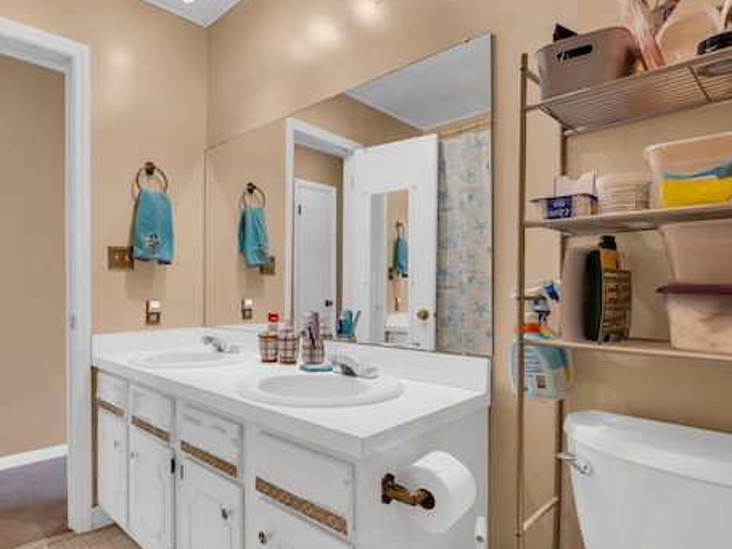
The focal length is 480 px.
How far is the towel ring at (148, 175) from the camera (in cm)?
243.6
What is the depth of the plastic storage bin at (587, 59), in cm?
103.0
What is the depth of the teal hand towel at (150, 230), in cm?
236.3
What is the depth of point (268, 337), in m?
1.99
